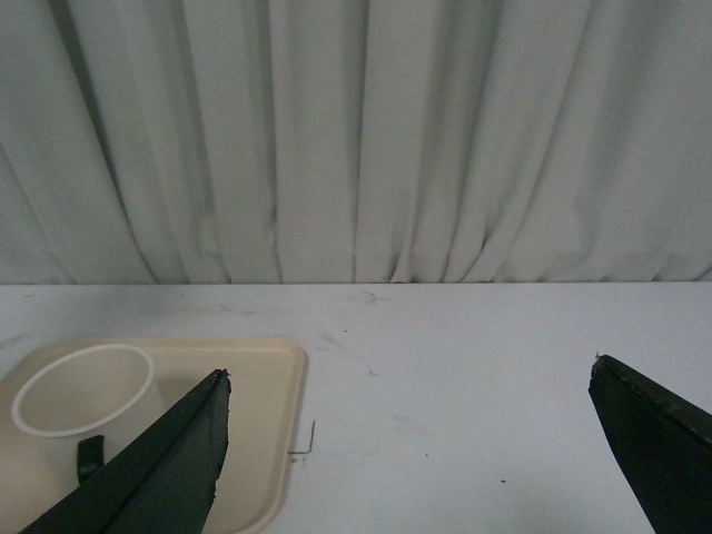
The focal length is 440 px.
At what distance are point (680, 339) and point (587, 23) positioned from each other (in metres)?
0.370

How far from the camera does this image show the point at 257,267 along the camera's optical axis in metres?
0.596

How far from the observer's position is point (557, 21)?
0.417m

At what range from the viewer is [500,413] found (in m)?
0.427

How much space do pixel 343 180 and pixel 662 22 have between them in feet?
1.158

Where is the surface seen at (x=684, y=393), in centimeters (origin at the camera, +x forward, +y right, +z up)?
(44.7, 33.5, -12.3)

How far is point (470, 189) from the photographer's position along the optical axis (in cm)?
51.8

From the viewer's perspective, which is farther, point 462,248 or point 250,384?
point 462,248

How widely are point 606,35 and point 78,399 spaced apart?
584 millimetres

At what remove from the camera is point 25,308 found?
57.8 cm

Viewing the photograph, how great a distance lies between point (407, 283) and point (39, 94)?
18.87 inches

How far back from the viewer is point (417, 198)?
52.9 centimetres

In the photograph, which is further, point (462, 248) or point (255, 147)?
point (462, 248)

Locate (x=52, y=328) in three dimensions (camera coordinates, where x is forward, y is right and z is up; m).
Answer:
(0.541, -0.374, -0.070)

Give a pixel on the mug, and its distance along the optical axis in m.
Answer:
[83,389], 0.352 m

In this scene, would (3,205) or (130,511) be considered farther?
(3,205)

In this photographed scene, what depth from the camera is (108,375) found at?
0.354m

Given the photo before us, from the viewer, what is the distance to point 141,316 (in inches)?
22.12
